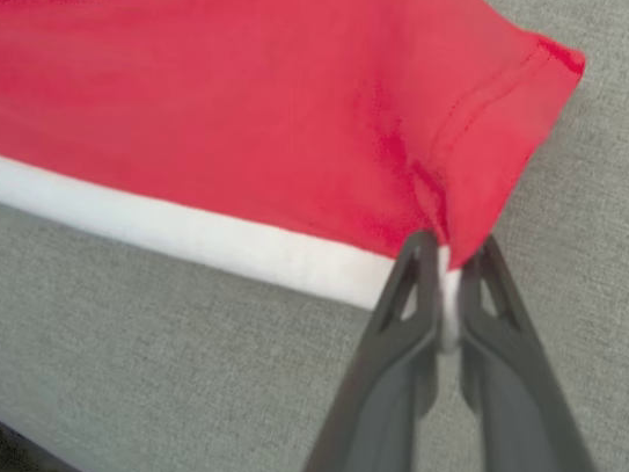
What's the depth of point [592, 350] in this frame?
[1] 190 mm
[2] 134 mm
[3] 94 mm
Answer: 1
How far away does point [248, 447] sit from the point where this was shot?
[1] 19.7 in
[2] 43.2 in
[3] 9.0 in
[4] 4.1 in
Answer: 3
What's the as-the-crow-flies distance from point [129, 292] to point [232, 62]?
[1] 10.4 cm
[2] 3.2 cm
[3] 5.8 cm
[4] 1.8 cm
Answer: 1
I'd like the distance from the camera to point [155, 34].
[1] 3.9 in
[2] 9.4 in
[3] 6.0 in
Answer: 2
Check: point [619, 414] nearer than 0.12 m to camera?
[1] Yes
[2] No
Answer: 2
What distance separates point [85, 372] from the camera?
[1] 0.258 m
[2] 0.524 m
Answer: 1
